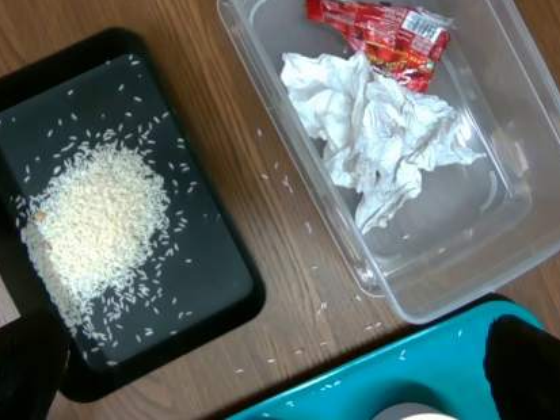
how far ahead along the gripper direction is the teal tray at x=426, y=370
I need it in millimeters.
223 mm.
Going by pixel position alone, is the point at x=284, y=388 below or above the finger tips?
Below.
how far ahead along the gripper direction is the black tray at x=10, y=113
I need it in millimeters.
304 mm.
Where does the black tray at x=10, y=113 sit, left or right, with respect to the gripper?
Left.
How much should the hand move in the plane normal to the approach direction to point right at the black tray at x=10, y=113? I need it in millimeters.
239 mm to the left / 47 mm down.
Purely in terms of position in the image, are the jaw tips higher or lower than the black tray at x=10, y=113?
Lower.
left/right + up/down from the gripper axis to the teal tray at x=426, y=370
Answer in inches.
5.5 in to the right / 10.8 in down.
